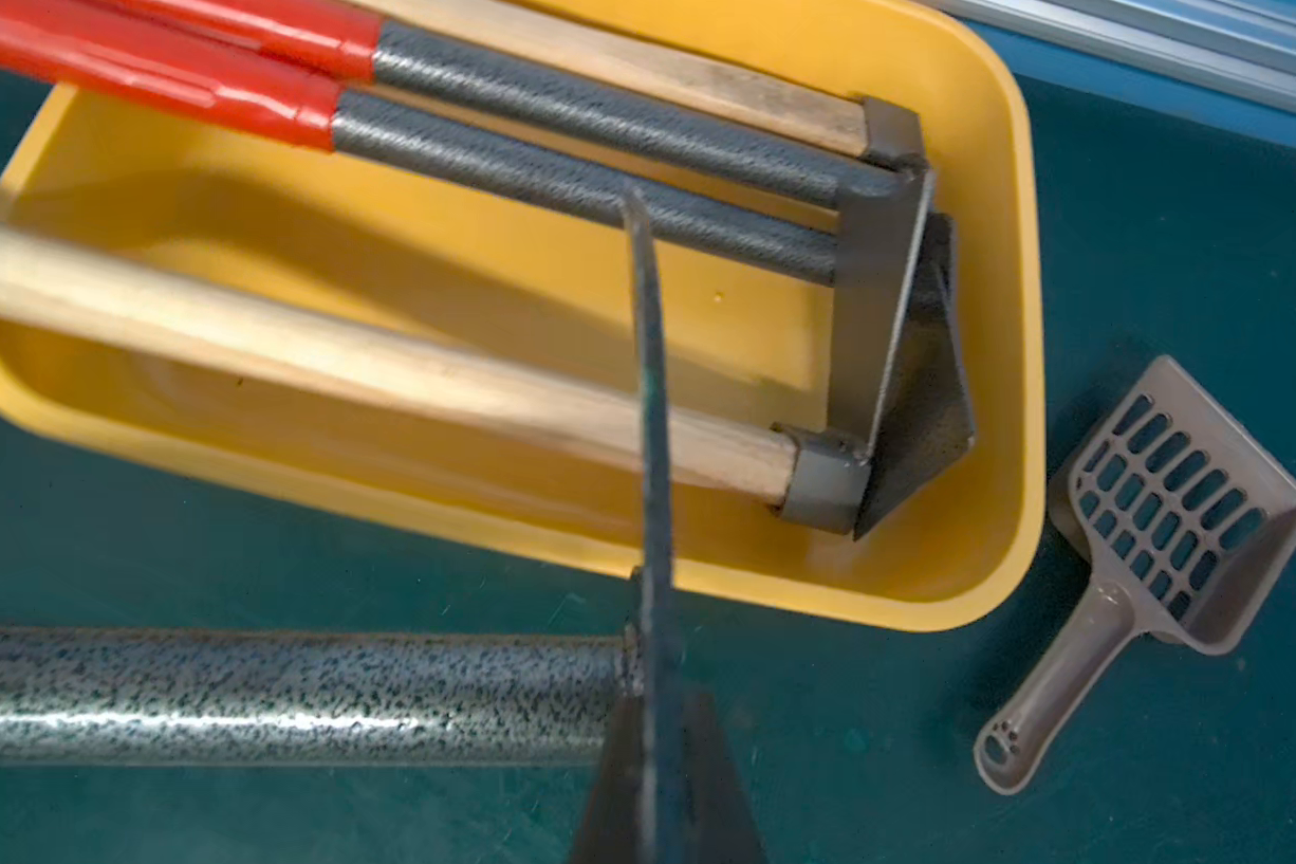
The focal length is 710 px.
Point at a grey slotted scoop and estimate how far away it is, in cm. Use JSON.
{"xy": [1181, 510], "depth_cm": 32.8}
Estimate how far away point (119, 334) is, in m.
0.210
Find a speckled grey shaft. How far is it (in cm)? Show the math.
Pixel: (399, 135)
Endpoints: (334, 116), (834, 266)
Apparent size = sqrt((834 - 334)^2 + (266 - 116)^2) = 522 px
Actual size: about 20.1 cm
Distance from the camera = focal length * actual size / apparent size = 710 * 20.1 / 522 = 27.3 cm
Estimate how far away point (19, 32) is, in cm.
22.0
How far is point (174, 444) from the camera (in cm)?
20.5
